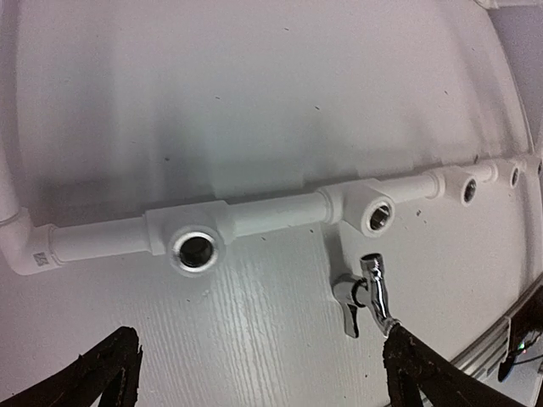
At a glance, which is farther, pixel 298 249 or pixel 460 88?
pixel 460 88

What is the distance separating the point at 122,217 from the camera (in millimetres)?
213

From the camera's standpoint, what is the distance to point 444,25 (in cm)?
38.1

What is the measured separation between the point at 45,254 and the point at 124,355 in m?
0.14

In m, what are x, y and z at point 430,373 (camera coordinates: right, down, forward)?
(0.047, 0.050, 0.062)

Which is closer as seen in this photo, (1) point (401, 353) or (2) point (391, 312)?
(1) point (401, 353)

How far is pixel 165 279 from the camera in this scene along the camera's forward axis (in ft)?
0.72

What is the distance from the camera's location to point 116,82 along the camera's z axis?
0.22m

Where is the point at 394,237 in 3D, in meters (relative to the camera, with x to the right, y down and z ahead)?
(0.142, 0.043, 0.294)

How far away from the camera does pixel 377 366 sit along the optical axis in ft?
0.91

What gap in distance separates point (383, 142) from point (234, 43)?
0.19m

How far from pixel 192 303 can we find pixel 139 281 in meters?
0.05

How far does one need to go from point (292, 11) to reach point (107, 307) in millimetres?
350

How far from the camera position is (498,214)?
1.241 ft

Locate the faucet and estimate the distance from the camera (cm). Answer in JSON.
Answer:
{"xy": [374, 289], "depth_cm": 22.2}

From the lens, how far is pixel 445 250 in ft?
1.06

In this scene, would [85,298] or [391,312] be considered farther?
[391,312]

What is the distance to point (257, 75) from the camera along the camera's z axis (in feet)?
0.85
